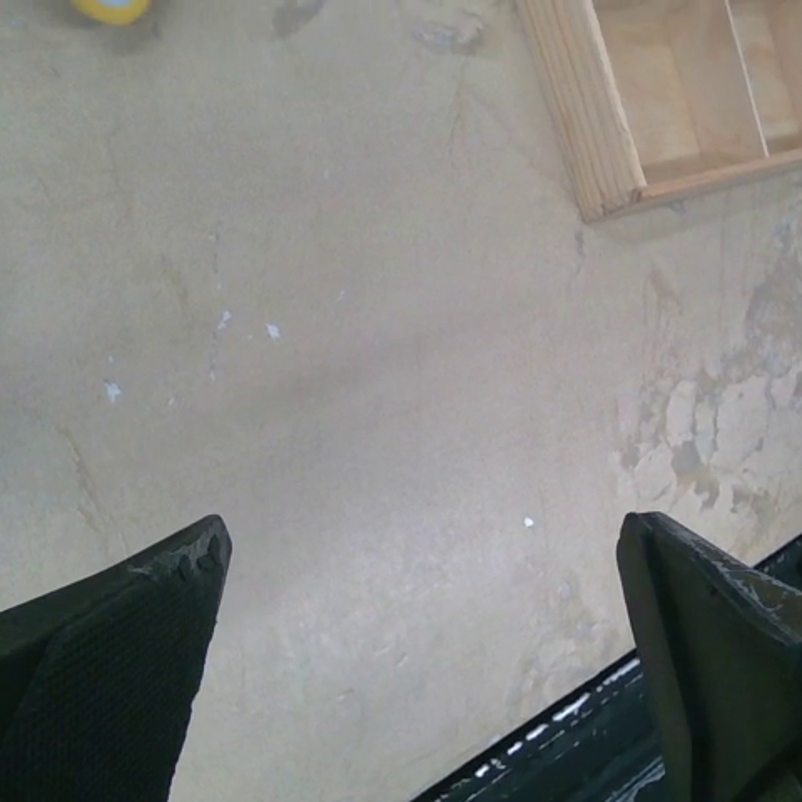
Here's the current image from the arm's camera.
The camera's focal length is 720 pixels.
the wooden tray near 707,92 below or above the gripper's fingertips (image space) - Above.
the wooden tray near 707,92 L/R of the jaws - Right.
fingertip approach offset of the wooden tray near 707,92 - 364 millimetres.
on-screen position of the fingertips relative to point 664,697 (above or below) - Above.
